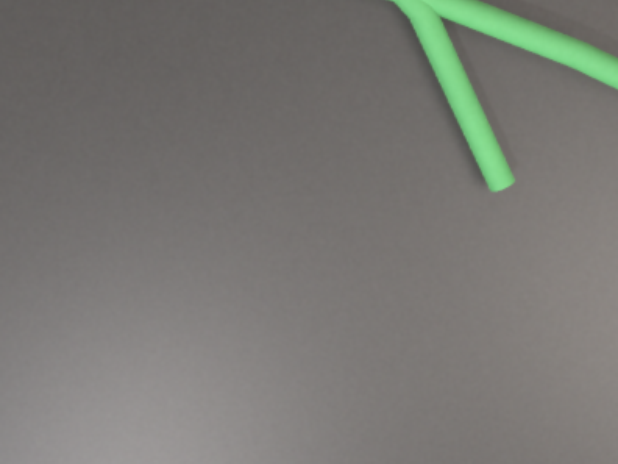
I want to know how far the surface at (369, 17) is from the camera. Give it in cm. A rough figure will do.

Depth: 19 centimeters.

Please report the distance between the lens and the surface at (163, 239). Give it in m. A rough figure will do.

Approximately 0.21 meters.

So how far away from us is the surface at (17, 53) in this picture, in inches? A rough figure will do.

Approximately 8 inches.

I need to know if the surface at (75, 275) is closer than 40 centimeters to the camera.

yes

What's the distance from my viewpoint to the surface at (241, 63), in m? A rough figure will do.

Close to 0.19 meters.

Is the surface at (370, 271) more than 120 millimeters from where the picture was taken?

yes

